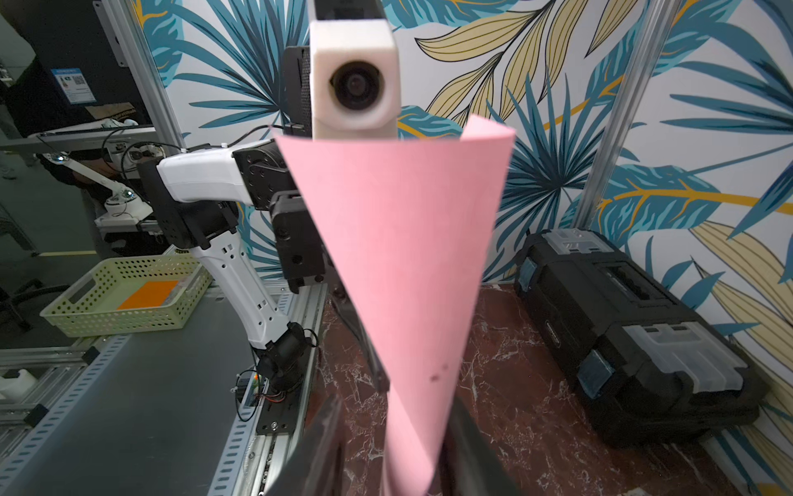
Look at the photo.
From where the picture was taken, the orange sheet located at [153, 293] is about 0.809 meters away.
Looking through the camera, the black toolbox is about 0.398 meters away.
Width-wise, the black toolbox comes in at 0.252 meters.
